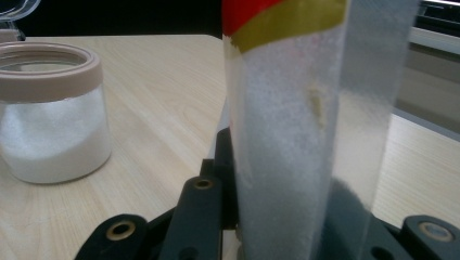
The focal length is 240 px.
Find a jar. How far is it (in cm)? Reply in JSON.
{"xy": [51, 114], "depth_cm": 15.8}
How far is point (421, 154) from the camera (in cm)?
33.3
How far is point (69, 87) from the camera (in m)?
0.156
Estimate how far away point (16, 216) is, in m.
0.166
